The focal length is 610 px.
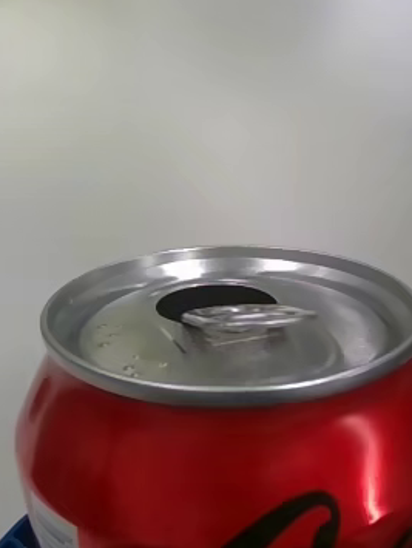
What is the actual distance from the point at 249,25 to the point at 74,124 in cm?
17.1

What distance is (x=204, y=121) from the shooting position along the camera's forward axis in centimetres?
41.0

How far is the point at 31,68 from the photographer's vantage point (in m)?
0.407

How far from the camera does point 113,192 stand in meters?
0.366

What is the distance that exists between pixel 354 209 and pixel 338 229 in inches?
0.85

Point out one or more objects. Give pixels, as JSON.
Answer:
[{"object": "can", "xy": [238, 505]}]

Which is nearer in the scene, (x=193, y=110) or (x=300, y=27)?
(x=193, y=110)

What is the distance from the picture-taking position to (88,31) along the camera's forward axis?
1.427 feet

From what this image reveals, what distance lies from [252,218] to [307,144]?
80 mm

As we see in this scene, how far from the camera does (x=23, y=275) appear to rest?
0.327 meters

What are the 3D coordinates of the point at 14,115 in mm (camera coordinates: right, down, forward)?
(-117, -97, 384)

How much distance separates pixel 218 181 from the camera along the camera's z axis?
1.260ft

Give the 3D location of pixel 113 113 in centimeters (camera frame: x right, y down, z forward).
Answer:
(-5.9, -10.2, 39.9)

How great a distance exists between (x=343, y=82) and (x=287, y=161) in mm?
99

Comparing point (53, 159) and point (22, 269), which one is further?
point (53, 159)

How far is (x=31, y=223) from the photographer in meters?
0.345

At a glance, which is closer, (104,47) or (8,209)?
(8,209)

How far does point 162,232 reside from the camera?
1.168 ft
